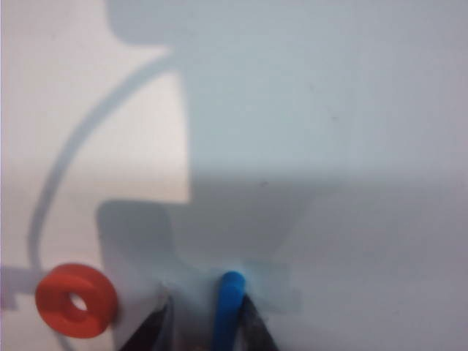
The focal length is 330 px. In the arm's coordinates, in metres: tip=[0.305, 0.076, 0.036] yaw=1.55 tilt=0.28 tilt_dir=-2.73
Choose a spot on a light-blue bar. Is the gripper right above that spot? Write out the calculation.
Light-blue bar: at (230, 307)
Spot straight below the gripper: (211, 289)
Gap right in the image ≈ 0.007 m
Gap up in the image ≈ -0.001 m
Image right, in the arm's axes = (cos(yaw), sin(yaw)) = (cos(1.55), sin(1.55)) = (0.021, 1.000)
Image up, in the arm's axes = (-sin(yaw), cos(yaw)) = (-1.000, 0.021)
Move = gap right · image right + gap up · image up = 0.007 · (0.021, 1.000) + (-0.001) · (-1.000, 0.021) = (0.001, 0.007) m
Target = tip + move = (0.305, 0.076) + (0.001, 0.007) = (0.306, 0.083) m
Length of the move = √(0.001² + 0.007²) = 0.007 m
Lined up (within 0.02 m)? 0.007 < 0.02, so yes
